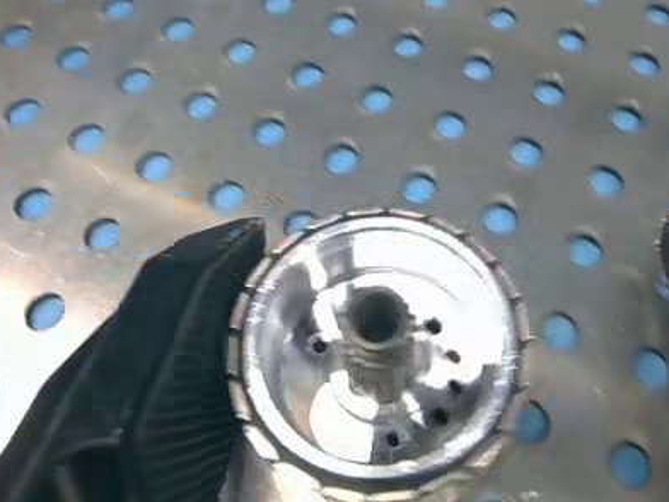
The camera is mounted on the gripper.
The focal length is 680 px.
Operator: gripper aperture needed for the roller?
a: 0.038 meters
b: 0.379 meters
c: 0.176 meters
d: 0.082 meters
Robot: a
